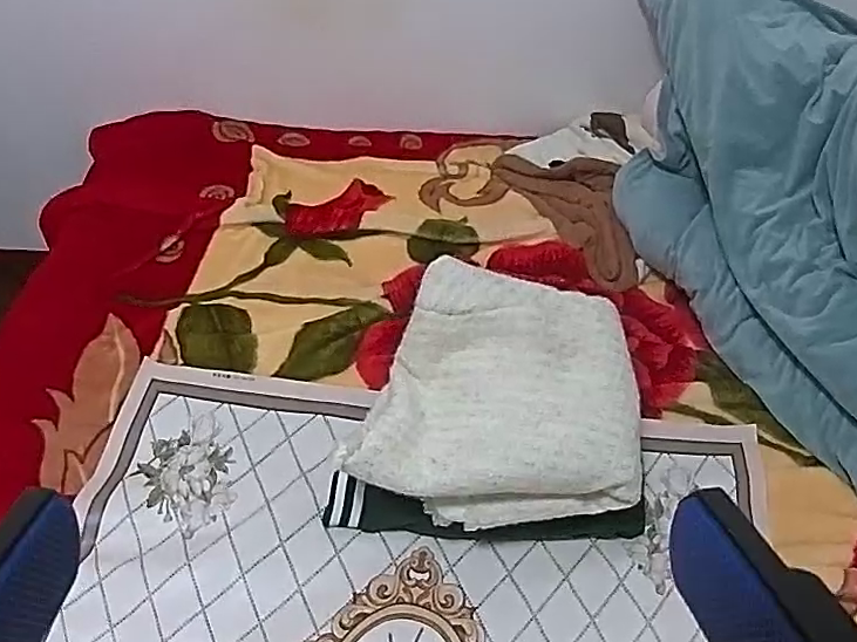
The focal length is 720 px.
Is the white knit garment at (504, 415) more than 5 inches wide, edge to edge? Format: JSON Answer: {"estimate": true}
Estimate the distance that separates the white knit garment at (504, 415) and the dark green garment at (354, 504). (Unit: inches) Format: JSON Answer: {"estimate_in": 8.8}
